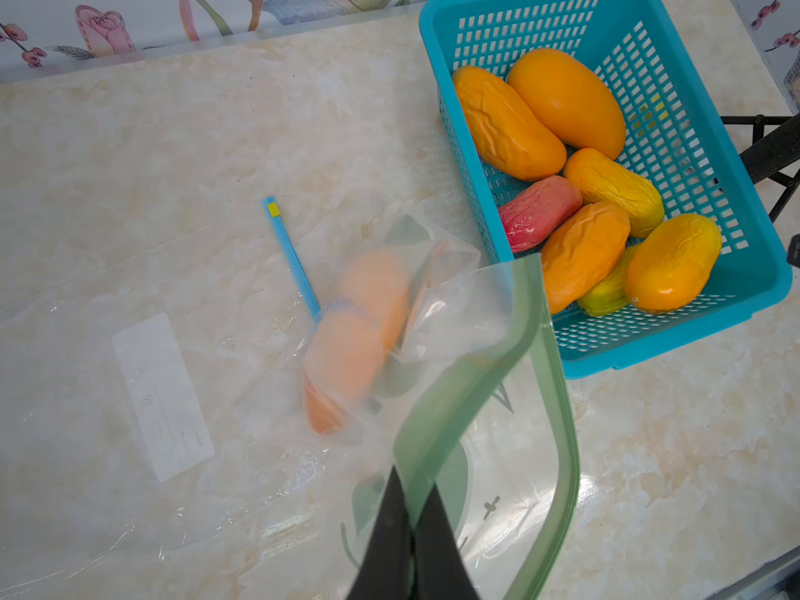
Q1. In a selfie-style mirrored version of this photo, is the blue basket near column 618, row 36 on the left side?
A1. Yes

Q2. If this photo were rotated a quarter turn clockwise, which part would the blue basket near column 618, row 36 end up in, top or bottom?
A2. Bottom

